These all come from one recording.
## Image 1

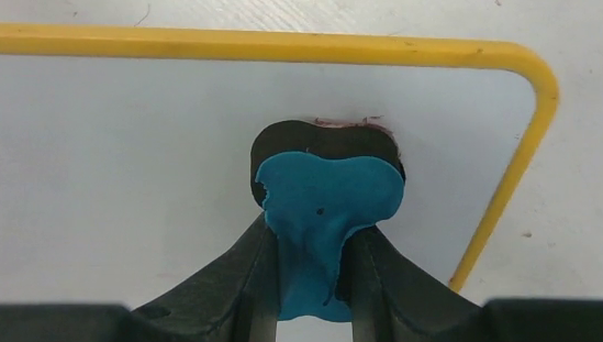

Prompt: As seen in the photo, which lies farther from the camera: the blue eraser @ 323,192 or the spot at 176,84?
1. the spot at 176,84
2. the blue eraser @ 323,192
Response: 1

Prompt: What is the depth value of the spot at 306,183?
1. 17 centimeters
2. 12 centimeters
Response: 2

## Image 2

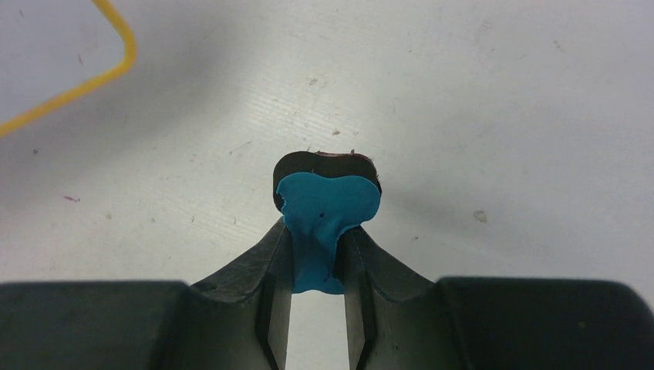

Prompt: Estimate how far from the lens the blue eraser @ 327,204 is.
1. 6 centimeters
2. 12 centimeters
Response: 2

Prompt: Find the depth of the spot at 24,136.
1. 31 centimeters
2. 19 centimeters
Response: 1

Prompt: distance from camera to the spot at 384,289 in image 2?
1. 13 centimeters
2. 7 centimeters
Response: 2

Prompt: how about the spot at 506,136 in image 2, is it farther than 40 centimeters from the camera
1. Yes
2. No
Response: 2

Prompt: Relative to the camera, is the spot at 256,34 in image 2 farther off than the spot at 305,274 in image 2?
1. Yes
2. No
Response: 1

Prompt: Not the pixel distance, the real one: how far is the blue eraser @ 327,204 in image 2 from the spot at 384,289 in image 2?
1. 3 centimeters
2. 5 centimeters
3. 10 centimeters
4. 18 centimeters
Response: 2

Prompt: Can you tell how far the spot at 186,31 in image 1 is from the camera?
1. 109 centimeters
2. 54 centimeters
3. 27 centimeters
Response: 3

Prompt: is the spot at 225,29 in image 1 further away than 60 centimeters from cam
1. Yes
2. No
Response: 2

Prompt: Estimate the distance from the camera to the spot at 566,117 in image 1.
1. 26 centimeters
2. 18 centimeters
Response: 1

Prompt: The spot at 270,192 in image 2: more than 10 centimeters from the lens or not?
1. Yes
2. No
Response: 1

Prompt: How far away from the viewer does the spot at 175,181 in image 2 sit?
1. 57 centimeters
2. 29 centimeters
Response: 2

